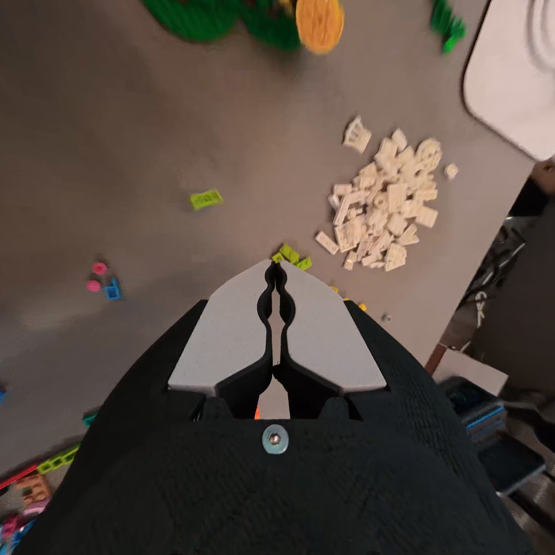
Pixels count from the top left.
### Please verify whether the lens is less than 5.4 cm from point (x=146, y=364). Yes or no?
No.

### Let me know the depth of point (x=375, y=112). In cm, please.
19.8 cm.

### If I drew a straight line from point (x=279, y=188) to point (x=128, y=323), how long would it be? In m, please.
0.157 m.

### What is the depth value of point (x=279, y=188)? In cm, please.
18.8 cm.

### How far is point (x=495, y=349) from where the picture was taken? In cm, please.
31.8 cm.

